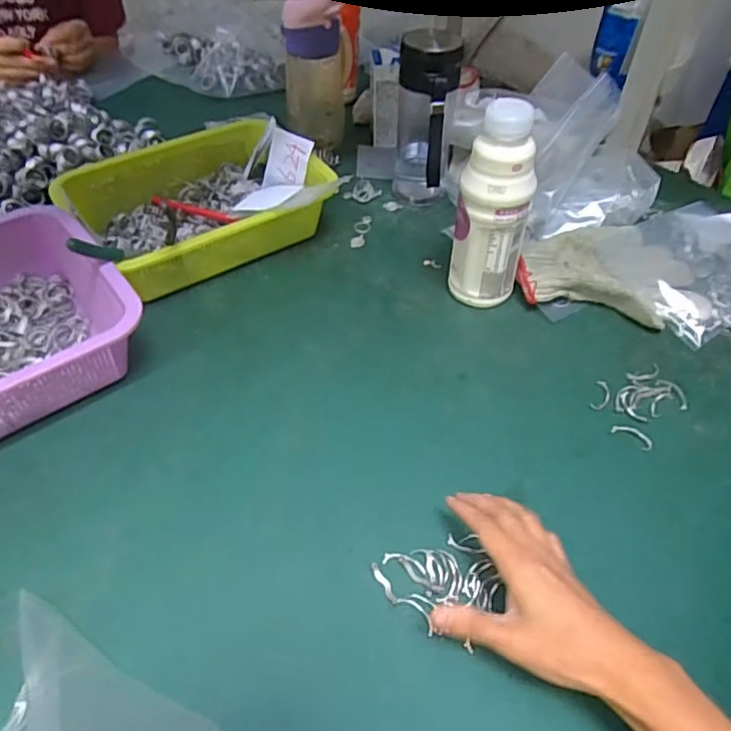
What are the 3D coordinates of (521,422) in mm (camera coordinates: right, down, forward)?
(135, 49, 514)

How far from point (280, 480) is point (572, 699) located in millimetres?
251

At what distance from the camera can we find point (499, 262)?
56.3 cm

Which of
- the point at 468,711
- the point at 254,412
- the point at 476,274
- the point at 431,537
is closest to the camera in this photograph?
the point at 468,711

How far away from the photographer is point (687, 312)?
0.583 metres

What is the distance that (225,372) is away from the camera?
0.553 m

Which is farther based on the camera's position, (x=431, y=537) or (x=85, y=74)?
(x=85, y=74)

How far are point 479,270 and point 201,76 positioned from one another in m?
0.590

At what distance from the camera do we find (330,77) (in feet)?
2.419

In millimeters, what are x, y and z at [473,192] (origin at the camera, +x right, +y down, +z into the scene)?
(95, -152, 520)

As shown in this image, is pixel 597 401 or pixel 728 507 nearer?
pixel 728 507

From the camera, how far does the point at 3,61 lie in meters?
0.855

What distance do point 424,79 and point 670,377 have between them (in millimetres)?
394

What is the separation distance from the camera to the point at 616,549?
0.442 meters

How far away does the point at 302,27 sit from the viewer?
681 mm

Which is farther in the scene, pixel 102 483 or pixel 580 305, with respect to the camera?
pixel 580 305

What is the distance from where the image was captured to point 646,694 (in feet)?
1.020

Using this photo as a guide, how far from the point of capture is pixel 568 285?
59.3cm

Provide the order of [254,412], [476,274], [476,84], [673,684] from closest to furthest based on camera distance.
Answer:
[673,684], [254,412], [476,274], [476,84]

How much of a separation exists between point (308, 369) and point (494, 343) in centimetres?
18.0

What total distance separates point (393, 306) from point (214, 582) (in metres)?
0.314

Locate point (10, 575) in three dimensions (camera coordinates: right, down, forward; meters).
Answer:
(-0.250, 0.148, 0.416)

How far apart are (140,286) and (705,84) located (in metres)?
2.059
